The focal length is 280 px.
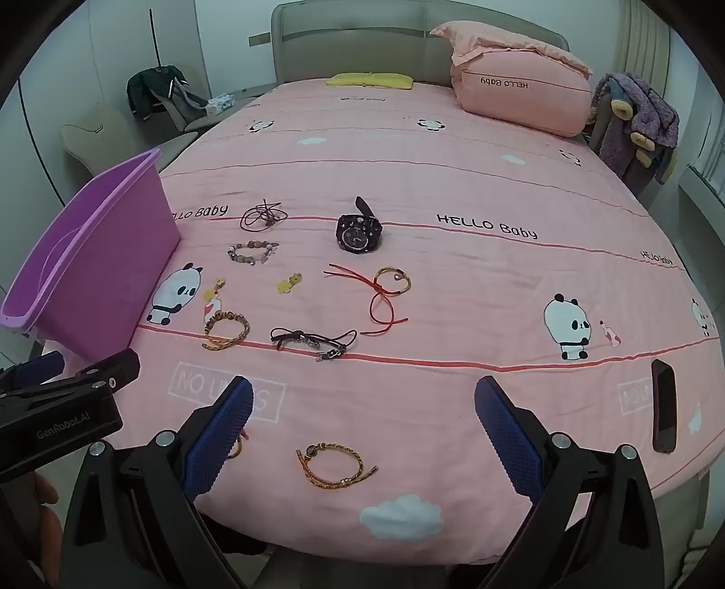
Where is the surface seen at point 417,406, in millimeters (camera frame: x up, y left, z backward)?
(-98, -53, -266)

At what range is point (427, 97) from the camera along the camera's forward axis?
102.7 centimetres

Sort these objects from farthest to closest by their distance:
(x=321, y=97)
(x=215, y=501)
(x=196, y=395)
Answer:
(x=321, y=97)
(x=196, y=395)
(x=215, y=501)

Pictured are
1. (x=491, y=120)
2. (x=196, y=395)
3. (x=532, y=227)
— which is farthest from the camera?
(x=491, y=120)

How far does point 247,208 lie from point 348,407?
0.41 meters

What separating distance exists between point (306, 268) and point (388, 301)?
4.99 inches

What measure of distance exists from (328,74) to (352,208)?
152.1cm

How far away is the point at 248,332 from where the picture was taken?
1.051 ft

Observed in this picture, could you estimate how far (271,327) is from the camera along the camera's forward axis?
1.064ft

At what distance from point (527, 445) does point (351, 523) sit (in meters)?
0.22

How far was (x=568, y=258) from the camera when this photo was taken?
15.87 inches

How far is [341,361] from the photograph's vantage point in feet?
0.97

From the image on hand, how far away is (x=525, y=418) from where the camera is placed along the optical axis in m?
0.08

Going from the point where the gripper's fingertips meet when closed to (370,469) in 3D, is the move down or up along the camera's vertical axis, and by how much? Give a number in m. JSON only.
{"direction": "down", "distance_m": 0.115}

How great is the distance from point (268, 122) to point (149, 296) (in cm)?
80.2

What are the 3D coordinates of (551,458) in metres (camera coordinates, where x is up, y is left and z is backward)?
(-0.043, -0.054, -0.058)

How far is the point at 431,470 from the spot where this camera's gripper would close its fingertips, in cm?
16.8

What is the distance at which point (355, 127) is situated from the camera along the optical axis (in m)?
0.73

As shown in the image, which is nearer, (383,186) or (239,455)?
(239,455)

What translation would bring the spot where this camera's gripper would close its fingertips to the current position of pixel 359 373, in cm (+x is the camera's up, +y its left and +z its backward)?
(-3.1, 0.6, -15.9)

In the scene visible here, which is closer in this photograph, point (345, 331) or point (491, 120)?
point (345, 331)

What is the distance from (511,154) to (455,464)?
0.83 meters

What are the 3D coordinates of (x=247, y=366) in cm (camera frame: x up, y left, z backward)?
(-6.5, 13.3, -29.4)

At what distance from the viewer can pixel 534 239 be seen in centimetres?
42.8

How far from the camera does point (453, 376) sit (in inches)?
11.13

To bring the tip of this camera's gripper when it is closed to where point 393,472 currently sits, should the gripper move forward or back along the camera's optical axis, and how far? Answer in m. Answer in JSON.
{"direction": "forward", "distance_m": 0.103}

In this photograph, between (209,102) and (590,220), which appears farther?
(209,102)
